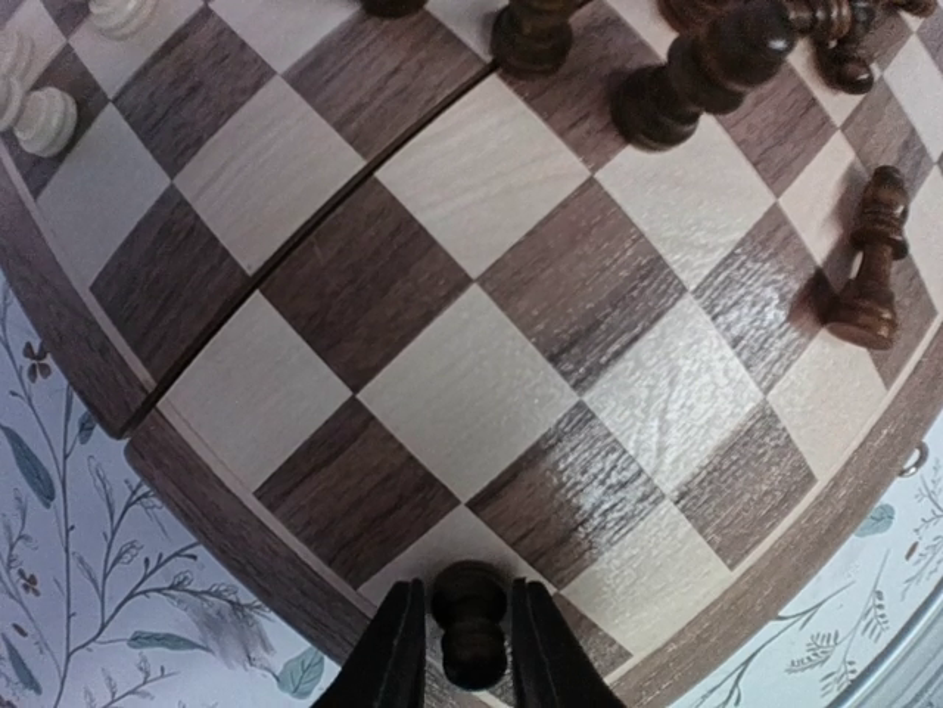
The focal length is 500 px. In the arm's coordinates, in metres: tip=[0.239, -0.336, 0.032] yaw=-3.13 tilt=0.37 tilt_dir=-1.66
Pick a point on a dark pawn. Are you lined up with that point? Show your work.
Dark pawn: pixel (469, 598)
Spot straight below the gripper: (468, 601)
Gap right in the picture ≈ 0.000 m
Gap up in the picture ≈ 0.005 m
Picture right, in the arm's axes = (cos(yaw), sin(yaw)) = (cos(-3.13), sin(-3.13)) = (-1.000, -0.012)
Picture up, in the arm's axes = (-sin(yaw), cos(yaw)) = (0.012, -1.000)
Move = gap right × picture right + gap up × picture up = 0.000 × (-1.000, -0.012) + 0.005 × (0.012, -1.000) = (0.000, -0.005) m
Target = tip + move = (0.239, -0.336) + (0.000, -0.005) = (0.239, -0.341) m
Length of the move = √(0.000² + (-0.005)²) = 0.005 m
Lined up (within 0.02 m)? 0.005 < 0.02, so yes
